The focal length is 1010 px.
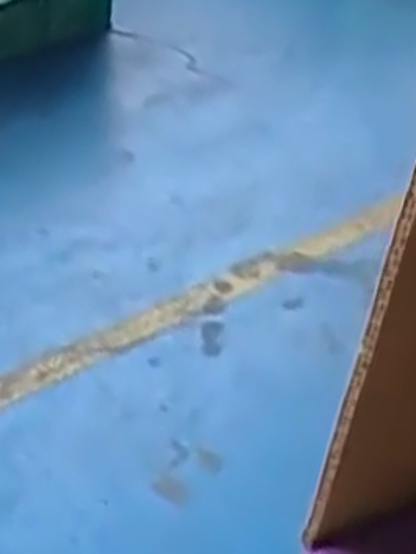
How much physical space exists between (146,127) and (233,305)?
397 mm

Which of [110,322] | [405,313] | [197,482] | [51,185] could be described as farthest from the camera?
[51,185]

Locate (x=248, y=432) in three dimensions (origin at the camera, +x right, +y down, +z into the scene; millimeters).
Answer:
(46, 180, 1237)

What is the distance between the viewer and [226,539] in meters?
1.12

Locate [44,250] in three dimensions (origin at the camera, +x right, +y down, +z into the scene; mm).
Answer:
(-225, -36, 1390)

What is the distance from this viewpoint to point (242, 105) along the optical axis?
1.68 m

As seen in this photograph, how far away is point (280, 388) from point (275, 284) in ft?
0.56

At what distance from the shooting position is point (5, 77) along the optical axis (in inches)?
63.28

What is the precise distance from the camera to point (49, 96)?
1.65 m

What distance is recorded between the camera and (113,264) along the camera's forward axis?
1.38 meters

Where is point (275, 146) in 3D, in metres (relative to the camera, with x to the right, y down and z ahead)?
(0.109, -0.210, 1.639)

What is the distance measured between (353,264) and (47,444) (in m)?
0.47

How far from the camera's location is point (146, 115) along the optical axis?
163.2cm

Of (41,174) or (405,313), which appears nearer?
(405,313)

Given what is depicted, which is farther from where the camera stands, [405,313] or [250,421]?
[250,421]

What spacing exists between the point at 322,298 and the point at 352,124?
45.8 centimetres

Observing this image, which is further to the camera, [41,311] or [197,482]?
[41,311]

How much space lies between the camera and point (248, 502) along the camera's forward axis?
116.4 centimetres

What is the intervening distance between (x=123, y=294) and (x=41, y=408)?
0.20 m

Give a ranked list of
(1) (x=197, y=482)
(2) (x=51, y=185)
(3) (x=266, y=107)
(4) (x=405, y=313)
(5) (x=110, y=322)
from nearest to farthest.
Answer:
(4) (x=405, y=313) < (1) (x=197, y=482) < (5) (x=110, y=322) < (2) (x=51, y=185) < (3) (x=266, y=107)

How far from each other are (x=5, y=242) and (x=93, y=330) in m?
0.21

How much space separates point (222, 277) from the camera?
139.8 cm

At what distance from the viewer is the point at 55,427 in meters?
1.24
